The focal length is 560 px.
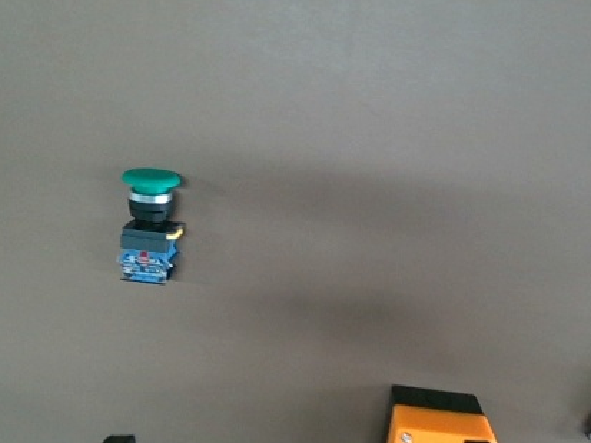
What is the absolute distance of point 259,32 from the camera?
38.4cm

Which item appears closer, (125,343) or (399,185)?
(399,185)

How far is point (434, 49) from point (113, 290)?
0.30m

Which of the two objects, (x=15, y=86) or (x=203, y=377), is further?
(x=203, y=377)

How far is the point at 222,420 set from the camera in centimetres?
45.7

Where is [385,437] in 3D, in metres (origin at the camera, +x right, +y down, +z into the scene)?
(0.075, 0.181, 0.447)

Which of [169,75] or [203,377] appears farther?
[203,377]

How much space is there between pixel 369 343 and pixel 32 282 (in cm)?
26.7

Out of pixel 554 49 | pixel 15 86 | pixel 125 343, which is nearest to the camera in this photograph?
pixel 554 49

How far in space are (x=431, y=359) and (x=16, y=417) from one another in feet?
1.15

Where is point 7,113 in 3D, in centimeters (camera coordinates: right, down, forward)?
(-20.4, -7.6, 41.4)

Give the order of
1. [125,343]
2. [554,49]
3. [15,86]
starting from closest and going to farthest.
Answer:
1. [554,49]
2. [15,86]
3. [125,343]

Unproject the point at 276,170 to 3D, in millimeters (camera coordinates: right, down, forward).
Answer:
(-13, -36, 405)

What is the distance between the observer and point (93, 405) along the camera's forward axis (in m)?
0.46

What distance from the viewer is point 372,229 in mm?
408

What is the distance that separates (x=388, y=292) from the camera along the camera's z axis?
1.371 ft

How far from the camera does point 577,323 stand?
0.41m

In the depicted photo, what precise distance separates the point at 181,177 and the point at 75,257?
0.11m

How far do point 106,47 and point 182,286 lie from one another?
0.18 meters

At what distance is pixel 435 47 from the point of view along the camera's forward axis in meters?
0.38

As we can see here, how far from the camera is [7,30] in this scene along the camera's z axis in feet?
1.32

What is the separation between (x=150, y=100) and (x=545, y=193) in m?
0.29

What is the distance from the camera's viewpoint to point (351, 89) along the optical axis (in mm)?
387
